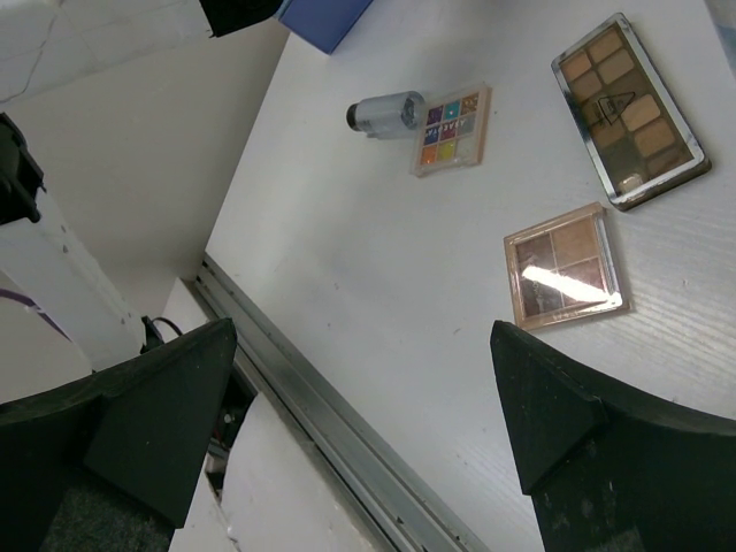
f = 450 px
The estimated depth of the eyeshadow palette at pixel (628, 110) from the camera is 27.6 centimeters.
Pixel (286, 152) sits 63.2 centimeters from the camera.
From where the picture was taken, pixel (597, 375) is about 9.5 centimeters away.
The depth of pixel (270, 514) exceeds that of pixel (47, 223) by 7.3 centimeters.
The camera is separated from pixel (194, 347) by 12.1 centimeters.
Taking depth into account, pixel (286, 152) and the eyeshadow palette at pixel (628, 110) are 45.9 centimeters apart.
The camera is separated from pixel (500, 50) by 37.7 centimeters.
